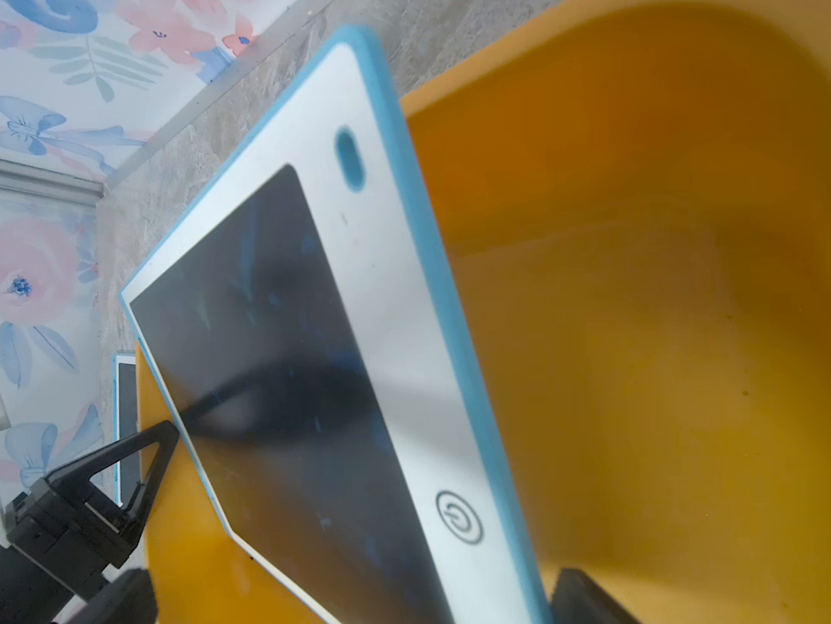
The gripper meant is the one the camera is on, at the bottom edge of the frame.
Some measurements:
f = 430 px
TCP advance needed to reach the blue-and-white tablet at (292, 305) = 1.8 inches
the blue-and-white tablet at (292, 305) vertical displacement from end effector boresight, wrist camera = up 1.8 inches
sideways offset of the blue-and-white tablet at (292, 305) from fingertips = left 0.7 inches
